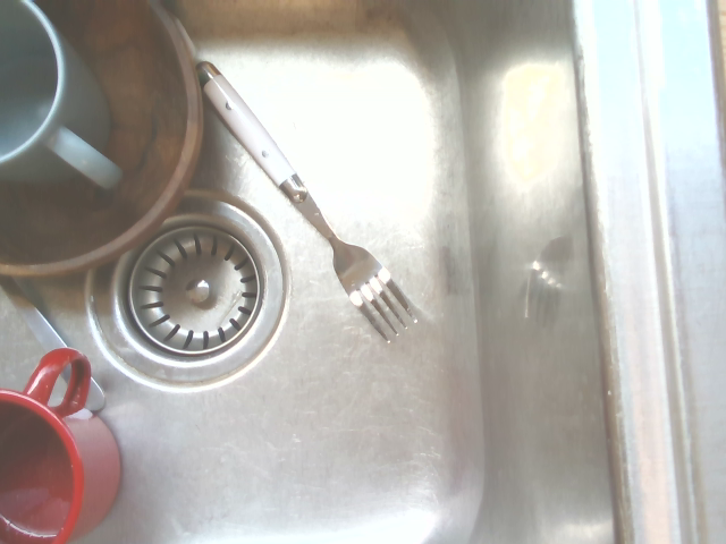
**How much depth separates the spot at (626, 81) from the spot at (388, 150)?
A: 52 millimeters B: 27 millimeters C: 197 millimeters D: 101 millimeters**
C

